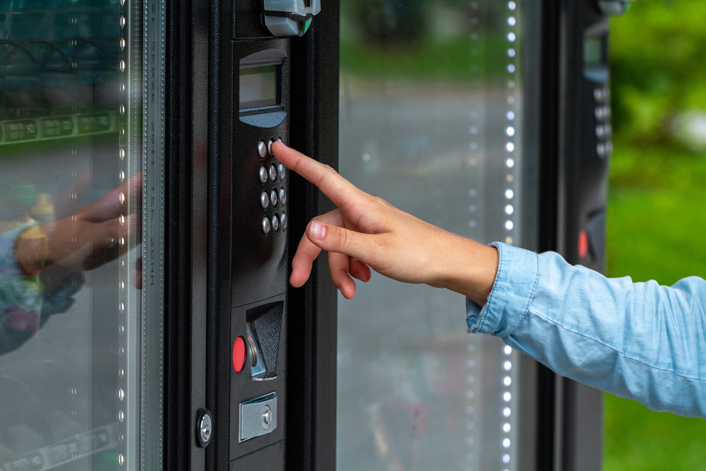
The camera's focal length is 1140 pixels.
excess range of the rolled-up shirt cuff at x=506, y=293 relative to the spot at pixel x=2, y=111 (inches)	5.7
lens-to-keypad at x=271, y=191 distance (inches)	37.5
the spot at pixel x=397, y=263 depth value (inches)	34.4
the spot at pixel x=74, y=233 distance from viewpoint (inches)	32.7
